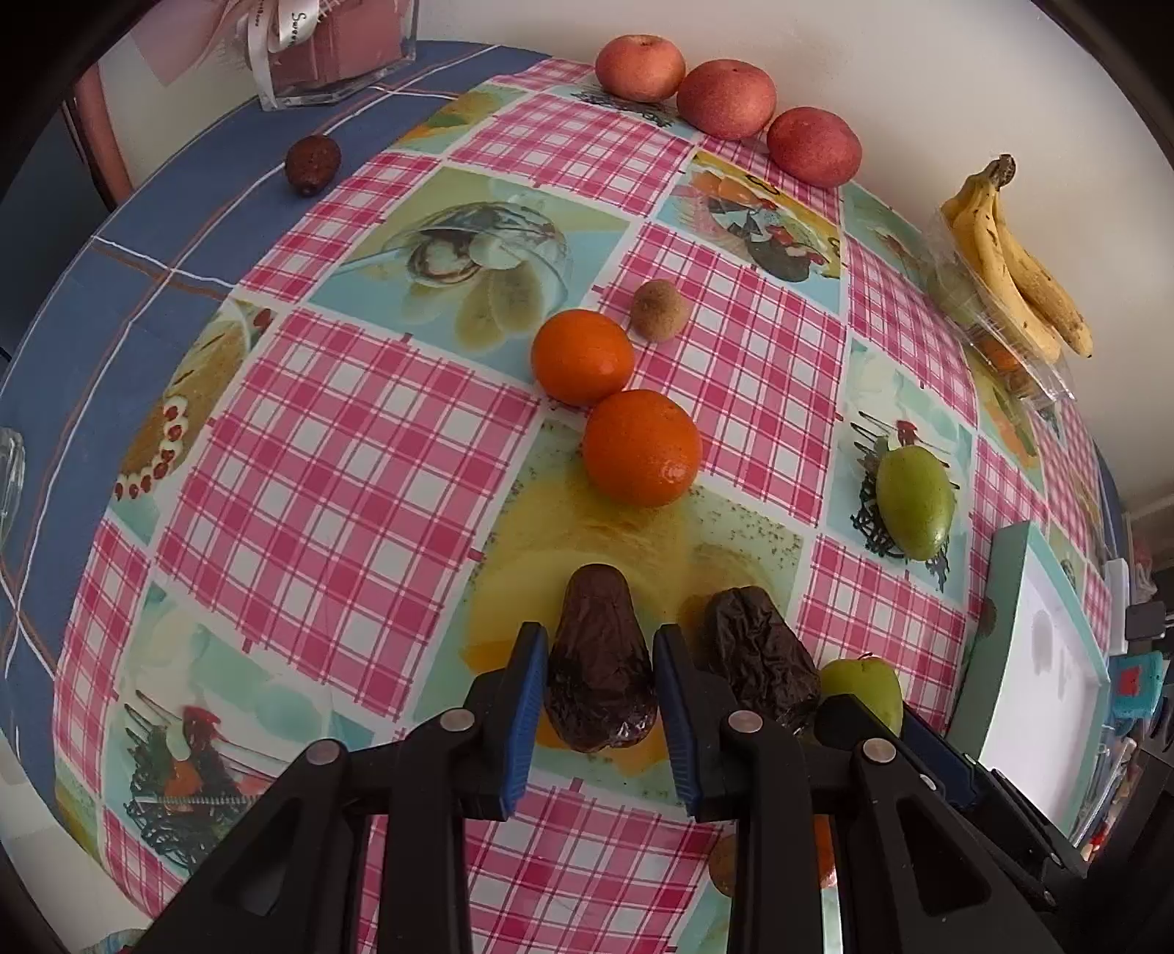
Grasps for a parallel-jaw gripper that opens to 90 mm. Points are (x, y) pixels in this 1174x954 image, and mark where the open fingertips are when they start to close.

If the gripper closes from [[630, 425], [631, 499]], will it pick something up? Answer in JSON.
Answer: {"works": false, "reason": "too_narrow"}

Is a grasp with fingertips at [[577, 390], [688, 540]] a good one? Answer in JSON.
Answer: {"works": true}

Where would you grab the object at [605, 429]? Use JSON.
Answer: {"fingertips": [[563, 407], [701, 514]]}

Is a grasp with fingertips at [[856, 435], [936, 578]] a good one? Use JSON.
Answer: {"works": true}

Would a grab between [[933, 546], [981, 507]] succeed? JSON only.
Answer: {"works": false, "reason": "finger_hits_object"}

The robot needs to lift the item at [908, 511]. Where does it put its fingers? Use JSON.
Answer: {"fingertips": [[847, 448], [942, 558]]}

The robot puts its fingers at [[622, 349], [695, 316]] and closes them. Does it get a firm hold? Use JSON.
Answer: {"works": true}

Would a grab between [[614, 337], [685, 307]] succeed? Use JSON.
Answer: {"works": true}

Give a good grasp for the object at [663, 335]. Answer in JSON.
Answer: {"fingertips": [[627, 284], [679, 360]]}

